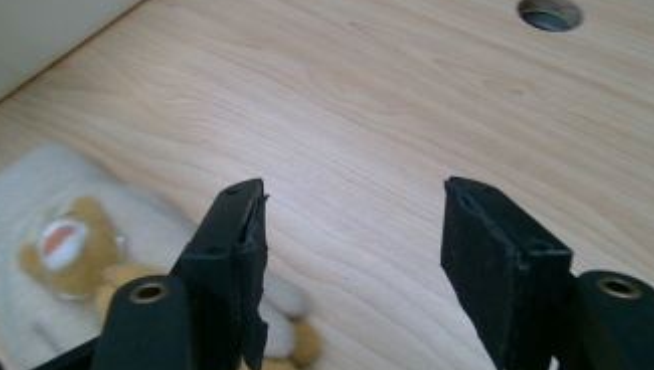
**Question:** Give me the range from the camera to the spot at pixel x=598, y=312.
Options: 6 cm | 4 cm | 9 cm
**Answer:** 6 cm

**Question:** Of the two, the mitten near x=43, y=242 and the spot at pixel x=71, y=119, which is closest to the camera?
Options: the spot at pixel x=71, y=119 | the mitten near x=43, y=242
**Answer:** the mitten near x=43, y=242

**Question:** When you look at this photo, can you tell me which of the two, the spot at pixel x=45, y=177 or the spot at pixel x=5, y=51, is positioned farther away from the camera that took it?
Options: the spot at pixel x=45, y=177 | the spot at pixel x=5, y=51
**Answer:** the spot at pixel x=5, y=51

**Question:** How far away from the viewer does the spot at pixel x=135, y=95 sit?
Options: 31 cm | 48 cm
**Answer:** 31 cm

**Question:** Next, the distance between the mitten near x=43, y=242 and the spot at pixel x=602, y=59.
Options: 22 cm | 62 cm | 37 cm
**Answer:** 37 cm

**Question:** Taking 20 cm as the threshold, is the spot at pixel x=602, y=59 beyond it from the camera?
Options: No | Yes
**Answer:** Yes

